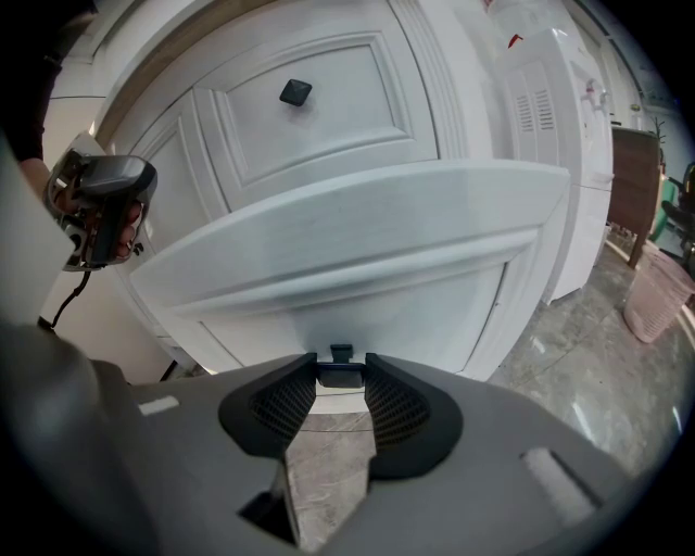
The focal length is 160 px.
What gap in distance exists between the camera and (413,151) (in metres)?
0.162

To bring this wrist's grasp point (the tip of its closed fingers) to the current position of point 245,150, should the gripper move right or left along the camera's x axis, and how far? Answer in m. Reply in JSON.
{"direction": "left", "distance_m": 0.115}

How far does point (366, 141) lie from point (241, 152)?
0.156 m

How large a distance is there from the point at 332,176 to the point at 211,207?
177 mm

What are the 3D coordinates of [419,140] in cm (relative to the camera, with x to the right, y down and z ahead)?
(9.3, -16.3, 15.6)

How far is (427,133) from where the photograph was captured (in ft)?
0.495

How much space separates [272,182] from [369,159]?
123mm

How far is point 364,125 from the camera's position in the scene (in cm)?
15.2

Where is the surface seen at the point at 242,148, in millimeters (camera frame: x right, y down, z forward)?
(-127, -160, 157)

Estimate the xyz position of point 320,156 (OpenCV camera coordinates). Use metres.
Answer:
(-0.026, -0.140, 0.169)

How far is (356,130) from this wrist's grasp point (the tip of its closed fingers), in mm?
228

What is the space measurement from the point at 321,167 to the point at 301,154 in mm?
30

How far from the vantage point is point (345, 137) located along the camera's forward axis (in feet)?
0.522

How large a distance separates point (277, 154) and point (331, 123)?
0.246ft

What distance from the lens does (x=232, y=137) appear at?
147 mm

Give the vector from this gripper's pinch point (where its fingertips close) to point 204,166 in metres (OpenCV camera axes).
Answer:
(-0.184, -0.202, 0.054)

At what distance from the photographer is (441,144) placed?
0.156 metres

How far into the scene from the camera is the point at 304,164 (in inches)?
6.81

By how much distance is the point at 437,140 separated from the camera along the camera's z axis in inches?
6.05

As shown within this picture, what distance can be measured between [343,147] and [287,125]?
74 millimetres

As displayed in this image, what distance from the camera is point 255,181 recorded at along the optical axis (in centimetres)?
18.0
